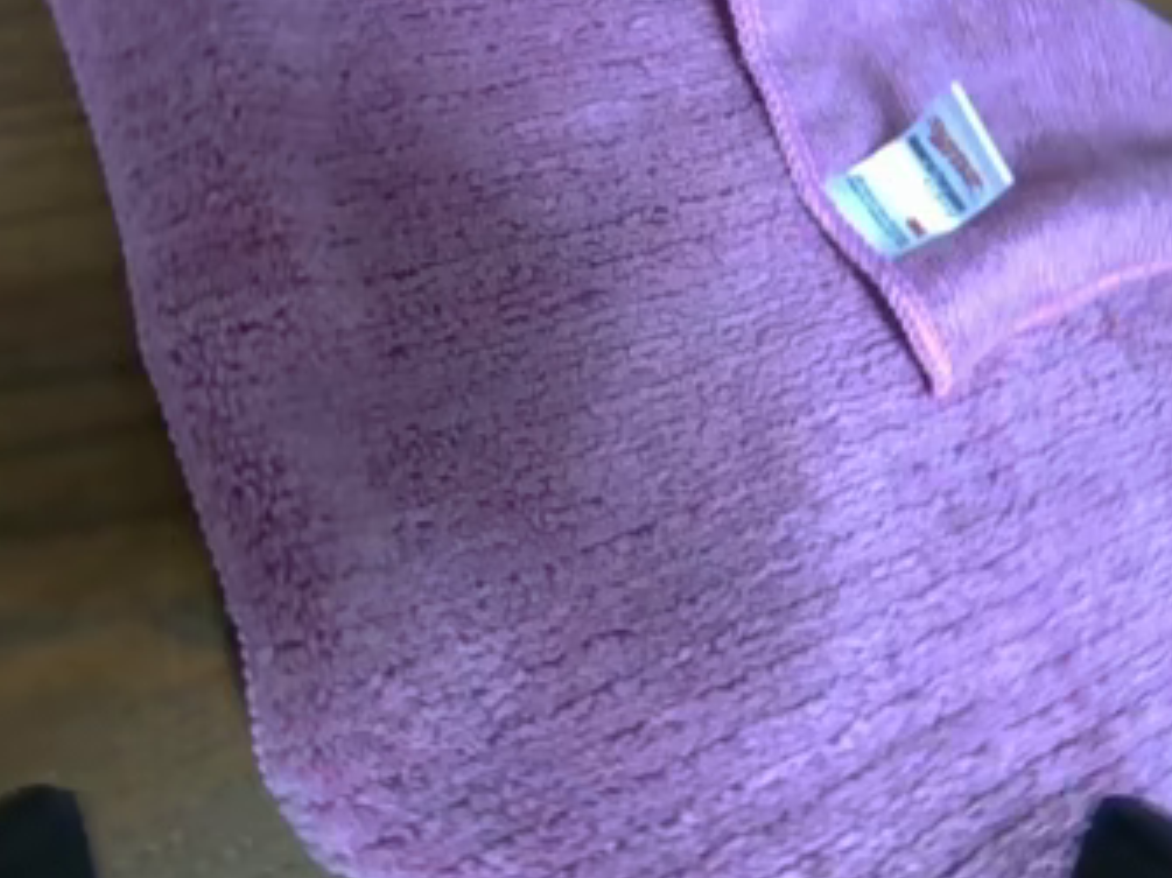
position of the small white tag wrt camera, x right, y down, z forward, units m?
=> 0.072, -0.053, 0.227
